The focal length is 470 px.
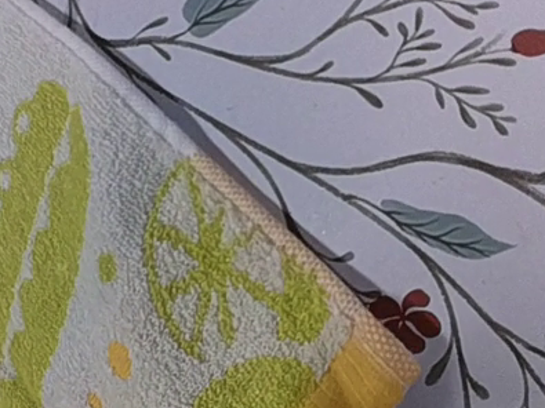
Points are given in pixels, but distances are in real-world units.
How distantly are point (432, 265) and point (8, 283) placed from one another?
141 mm

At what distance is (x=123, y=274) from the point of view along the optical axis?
125 mm

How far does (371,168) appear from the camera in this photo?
103mm

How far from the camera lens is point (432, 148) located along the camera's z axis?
9.8 centimetres

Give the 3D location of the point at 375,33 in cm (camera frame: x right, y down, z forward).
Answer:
(2.3, -3.9, 10.1)

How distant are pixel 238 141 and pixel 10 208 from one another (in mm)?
92

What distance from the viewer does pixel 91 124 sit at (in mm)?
130

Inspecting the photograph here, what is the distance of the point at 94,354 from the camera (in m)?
0.134

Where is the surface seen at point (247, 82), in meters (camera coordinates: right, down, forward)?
(-0.006, -0.030, 0.113)

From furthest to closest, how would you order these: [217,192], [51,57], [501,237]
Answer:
1. [51,57]
2. [217,192]
3. [501,237]

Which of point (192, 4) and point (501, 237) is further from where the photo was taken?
point (192, 4)

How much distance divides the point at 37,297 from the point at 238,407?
80 millimetres

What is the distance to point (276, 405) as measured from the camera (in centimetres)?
11.0

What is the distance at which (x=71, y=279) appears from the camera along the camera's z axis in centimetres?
13.8

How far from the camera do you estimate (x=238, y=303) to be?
114 millimetres

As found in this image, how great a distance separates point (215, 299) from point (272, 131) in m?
0.044

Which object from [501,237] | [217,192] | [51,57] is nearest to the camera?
[501,237]

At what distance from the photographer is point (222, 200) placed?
115 millimetres

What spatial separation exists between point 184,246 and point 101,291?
0.110 feet

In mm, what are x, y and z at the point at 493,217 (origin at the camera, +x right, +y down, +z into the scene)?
(47, 2, 93)

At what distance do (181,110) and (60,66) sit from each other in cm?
5.0

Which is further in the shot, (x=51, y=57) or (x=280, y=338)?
(x=51, y=57)

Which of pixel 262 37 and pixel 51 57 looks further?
pixel 51 57
